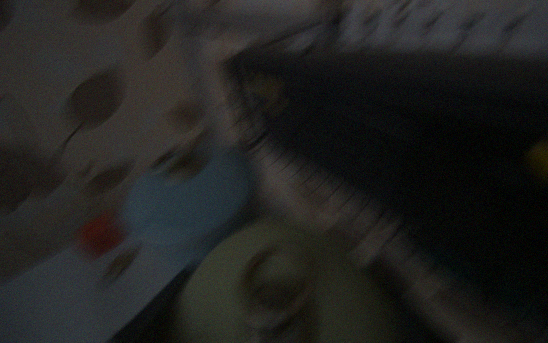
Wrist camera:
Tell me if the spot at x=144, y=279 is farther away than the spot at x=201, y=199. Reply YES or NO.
YES
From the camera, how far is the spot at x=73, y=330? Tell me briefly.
Depth: 37.3 cm.
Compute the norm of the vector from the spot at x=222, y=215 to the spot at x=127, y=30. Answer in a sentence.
My estimate is 59.6 cm.
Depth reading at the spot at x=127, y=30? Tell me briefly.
Roughly 46.1 cm.
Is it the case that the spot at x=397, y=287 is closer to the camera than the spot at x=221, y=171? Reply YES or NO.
YES
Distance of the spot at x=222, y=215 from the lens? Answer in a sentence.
That's 9.6 cm.
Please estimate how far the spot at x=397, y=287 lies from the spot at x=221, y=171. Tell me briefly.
Just about 9.7 cm.
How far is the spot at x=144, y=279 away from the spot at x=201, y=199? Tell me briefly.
Roughly 48.0 cm in a straight line.
